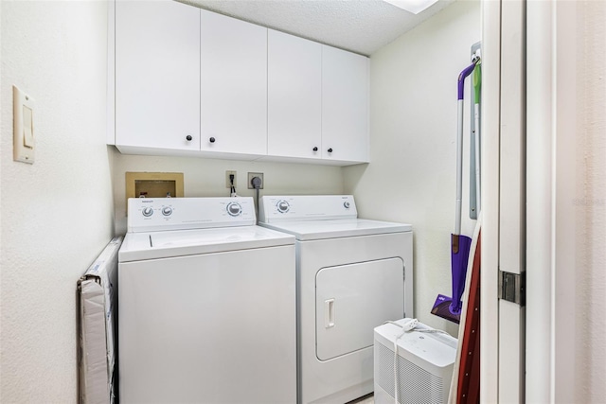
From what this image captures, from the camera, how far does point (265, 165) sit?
2.20 m

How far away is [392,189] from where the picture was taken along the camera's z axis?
2.05 metres

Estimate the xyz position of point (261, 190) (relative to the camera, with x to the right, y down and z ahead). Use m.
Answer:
(-0.32, -0.09, 2.19)

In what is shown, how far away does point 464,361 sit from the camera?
980mm

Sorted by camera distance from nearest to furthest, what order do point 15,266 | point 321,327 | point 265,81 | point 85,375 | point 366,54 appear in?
point 15,266, point 85,375, point 321,327, point 265,81, point 366,54

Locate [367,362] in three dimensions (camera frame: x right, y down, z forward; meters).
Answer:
(0.37, 0.93, 1.65)

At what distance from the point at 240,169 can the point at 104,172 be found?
876 millimetres

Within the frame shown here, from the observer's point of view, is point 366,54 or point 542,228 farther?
point 366,54

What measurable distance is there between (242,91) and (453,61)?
125 centimetres

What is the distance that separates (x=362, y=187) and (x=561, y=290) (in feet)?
5.90

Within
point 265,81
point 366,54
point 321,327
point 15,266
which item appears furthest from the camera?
point 366,54

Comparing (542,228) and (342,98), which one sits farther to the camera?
(342,98)

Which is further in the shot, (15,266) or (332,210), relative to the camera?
(332,210)

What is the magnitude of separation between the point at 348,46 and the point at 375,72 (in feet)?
0.92

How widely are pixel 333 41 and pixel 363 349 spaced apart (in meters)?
2.04

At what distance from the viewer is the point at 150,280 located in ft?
3.72

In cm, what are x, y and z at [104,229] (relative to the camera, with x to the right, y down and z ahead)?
(-99, 14, 142)

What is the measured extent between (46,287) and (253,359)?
933 mm

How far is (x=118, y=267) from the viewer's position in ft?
3.58

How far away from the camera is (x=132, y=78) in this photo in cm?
150

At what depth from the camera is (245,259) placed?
51.5 inches

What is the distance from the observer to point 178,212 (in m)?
1.74

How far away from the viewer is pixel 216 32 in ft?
5.56
